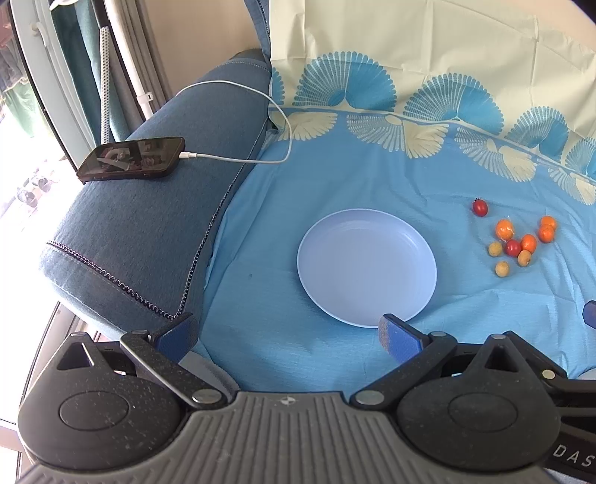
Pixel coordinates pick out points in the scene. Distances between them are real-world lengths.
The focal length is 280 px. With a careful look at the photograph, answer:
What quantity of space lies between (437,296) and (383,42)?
574 millimetres

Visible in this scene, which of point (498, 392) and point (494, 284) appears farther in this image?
point (494, 284)

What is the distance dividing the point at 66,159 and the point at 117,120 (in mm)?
426

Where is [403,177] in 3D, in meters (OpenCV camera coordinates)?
(0.219, -0.139, 0.494)

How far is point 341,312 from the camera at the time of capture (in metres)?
0.336

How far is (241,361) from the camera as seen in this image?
316 mm

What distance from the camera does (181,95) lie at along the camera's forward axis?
467mm

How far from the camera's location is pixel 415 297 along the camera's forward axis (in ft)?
1.104

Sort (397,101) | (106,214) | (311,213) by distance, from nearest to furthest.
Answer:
(106,214), (311,213), (397,101)

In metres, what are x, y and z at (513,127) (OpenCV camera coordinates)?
(0.562, -0.305, 0.477)

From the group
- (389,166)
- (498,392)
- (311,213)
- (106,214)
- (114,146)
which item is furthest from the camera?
(389,166)

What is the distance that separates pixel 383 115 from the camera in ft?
2.005

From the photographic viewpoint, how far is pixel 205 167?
0.376 metres

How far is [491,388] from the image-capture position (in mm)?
52

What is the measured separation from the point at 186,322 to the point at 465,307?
0.347 metres

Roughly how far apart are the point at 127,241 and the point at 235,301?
163mm

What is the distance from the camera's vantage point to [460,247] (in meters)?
0.392

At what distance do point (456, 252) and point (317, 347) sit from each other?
0.879ft

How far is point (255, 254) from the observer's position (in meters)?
0.412

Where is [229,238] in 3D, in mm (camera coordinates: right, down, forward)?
(-97, -17, 437)

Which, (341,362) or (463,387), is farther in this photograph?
(341,362)

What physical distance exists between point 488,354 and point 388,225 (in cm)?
35.8

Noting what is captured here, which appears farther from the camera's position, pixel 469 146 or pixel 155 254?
pixel 469 146
